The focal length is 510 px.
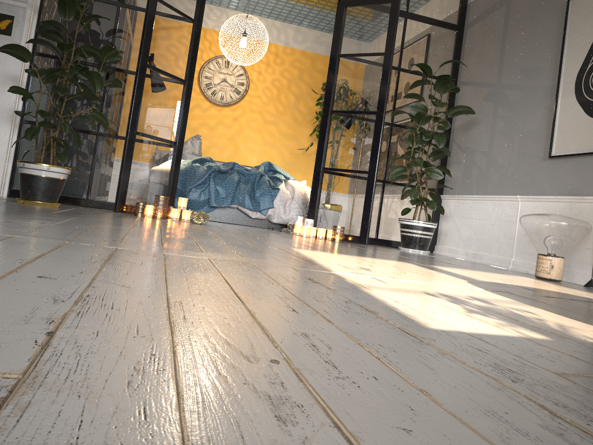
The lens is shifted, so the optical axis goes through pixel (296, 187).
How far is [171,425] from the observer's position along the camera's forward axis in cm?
47

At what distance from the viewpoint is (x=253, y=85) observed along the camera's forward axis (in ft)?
24.5

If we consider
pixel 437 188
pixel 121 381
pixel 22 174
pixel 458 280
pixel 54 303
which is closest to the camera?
pixel 121 381

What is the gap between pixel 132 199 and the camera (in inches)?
164

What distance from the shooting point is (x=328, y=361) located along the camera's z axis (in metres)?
0.74

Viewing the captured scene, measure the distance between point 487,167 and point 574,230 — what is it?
1494mm

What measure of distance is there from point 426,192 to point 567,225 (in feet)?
5.53

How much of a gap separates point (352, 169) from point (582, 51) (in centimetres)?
203

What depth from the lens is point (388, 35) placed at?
4710mm

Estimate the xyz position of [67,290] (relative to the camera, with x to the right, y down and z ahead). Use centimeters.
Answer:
(-43, 19, 97)

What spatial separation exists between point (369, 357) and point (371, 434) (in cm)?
29

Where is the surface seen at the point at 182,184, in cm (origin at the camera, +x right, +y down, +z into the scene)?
(-111, -3, 498)

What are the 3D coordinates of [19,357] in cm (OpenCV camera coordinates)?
(-31, 19, 58)

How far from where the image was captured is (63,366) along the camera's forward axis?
0.57 meters

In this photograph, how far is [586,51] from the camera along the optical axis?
3684 millimetres

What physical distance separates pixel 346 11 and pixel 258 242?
2.89m

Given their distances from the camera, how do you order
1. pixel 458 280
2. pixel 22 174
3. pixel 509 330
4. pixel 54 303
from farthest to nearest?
pixel 22 174, pixel 458 280, pixel 509 330, pixel 54 303

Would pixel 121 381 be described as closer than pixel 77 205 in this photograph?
Yes

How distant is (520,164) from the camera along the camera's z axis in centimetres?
421

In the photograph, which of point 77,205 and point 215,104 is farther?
point 215,104

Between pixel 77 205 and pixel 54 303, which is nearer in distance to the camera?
pixel 54 303

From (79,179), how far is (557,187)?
3827 millimetres

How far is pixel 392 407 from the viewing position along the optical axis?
1.93ft
